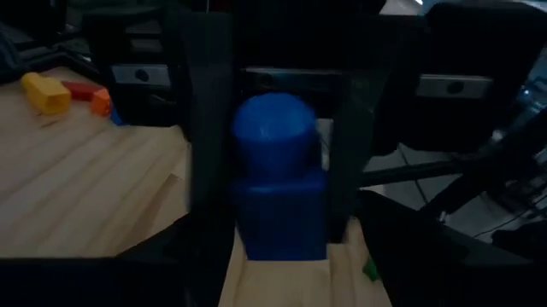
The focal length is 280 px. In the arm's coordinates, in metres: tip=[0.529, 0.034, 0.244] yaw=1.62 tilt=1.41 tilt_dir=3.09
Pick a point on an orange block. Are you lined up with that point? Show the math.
Orange block: at (101, 97)
Where the gripper would land, going straight down: (301, 204)
Offset right in the image ≈ -0.205 m
Offset up in the image ≈ 0.310 m
Image right, in the arm's axes = (cos(yaw), sin(yaw)) = (cos(1.62), sin(1.62)) = (-0.049, 0.999)
Image up, in the arm's axes = (-sin(yaw), cos(yaw)) = (-0.999, -0.049)
Move = offset right × image right + offset up × image up = -0.205 × (-0.049, 0.999) + 0.310 × (-0.999, -0.049) = (-0.300, -0.220) m
New position = tip + move = (0.529, 0.034) + (-0.300, -0.220) = (0.229, -0.186) m
Distance to move = √((-0.300)² + (-0.220)²) = 0.372 m
Lined up (within 0.02 m)? 0.372 ≥ 0.02, so no
